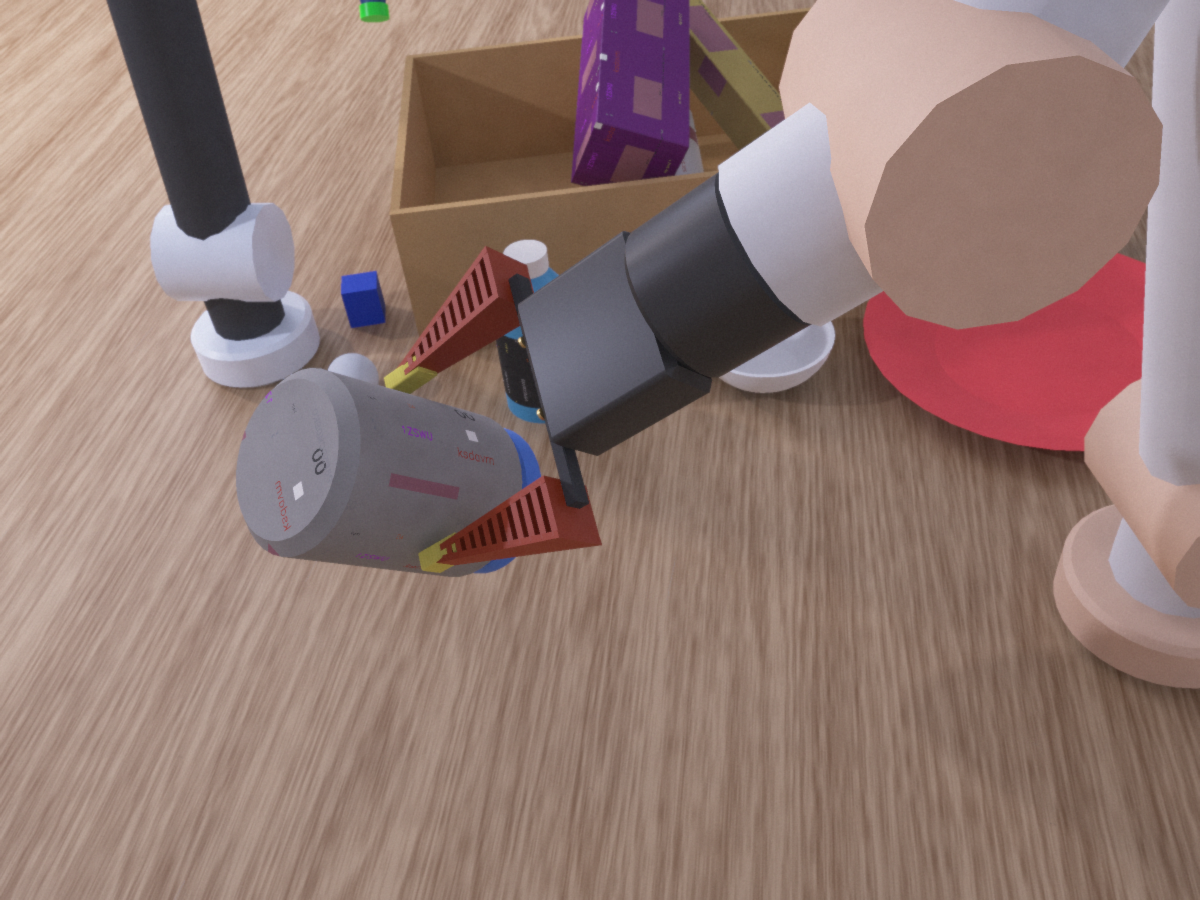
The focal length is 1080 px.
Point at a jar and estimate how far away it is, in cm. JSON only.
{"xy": [371, 473], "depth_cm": 43.5}
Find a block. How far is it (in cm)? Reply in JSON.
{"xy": [363, 299], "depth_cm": 91.1}
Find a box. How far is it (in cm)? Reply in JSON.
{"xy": [632, 91], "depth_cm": 83.3}
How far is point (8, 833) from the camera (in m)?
0.60
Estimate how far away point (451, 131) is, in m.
1.09
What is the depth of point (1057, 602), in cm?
64.8
